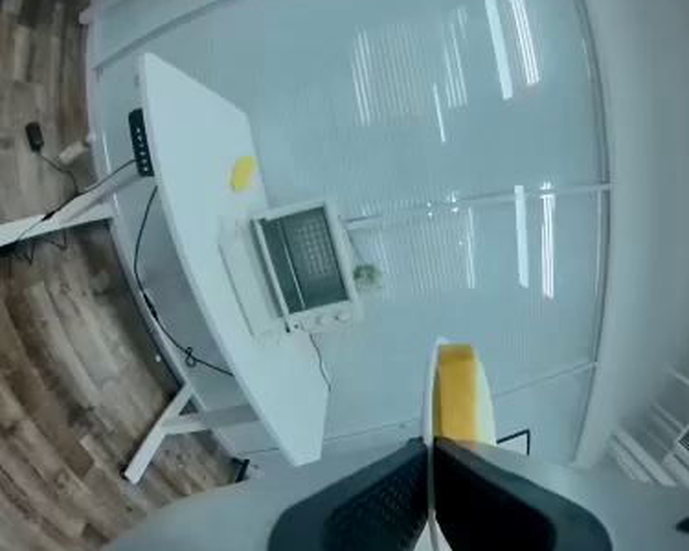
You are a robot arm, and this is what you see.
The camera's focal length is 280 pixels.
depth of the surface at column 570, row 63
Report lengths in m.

0.841 m

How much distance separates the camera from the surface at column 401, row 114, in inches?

39.8 in

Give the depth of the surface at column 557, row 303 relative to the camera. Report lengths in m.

1.173 m

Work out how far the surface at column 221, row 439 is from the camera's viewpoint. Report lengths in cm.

138.9 cm

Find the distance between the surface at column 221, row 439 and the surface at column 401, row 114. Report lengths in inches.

71.2 in

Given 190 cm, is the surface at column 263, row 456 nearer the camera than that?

yep

